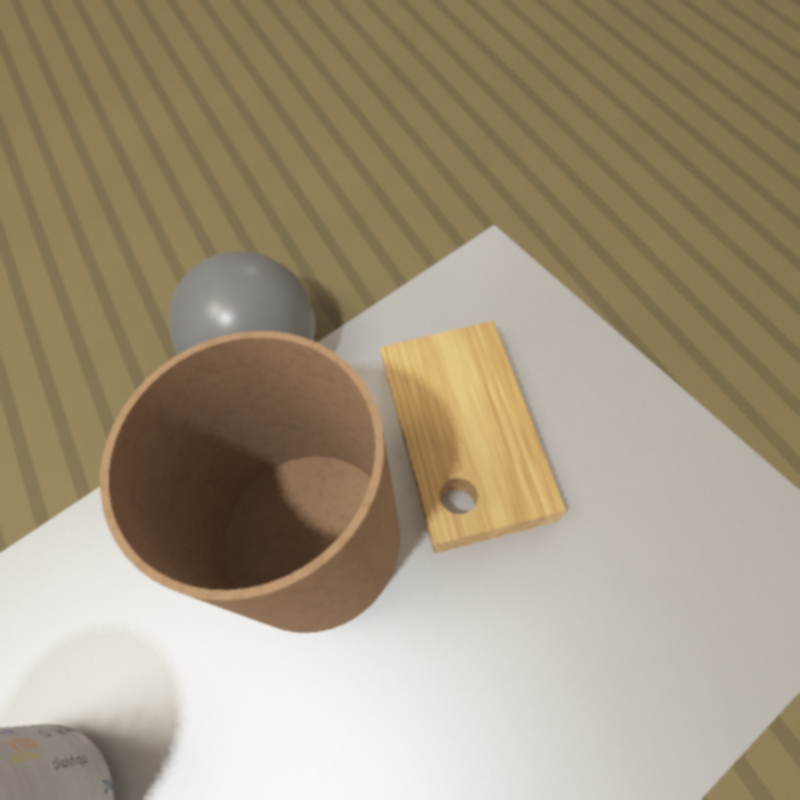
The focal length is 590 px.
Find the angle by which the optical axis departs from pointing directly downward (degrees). 26°
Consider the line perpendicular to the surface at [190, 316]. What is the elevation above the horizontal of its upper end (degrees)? 54°
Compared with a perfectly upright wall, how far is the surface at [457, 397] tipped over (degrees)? 90°
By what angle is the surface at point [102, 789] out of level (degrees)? 90°
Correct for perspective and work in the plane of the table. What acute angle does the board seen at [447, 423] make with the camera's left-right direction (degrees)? 76°
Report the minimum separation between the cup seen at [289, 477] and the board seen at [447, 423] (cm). 1.1 cm
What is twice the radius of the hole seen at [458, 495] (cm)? 1.6 cm
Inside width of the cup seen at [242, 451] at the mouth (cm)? 7.7 cm
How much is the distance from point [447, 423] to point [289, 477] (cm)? 7.8 cm
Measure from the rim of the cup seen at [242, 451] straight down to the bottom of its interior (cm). 10.5 cm
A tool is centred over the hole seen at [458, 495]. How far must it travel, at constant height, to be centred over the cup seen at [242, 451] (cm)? 6.7 cm
